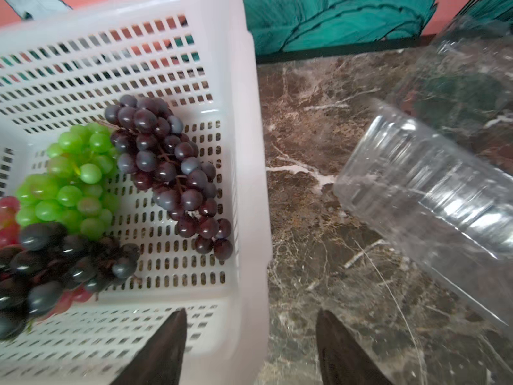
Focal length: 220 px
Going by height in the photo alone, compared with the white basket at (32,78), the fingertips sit lower.
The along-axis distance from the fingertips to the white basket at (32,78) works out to 184 mm.
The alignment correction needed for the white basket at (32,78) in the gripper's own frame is 223 mm to the left and 92 mm up.
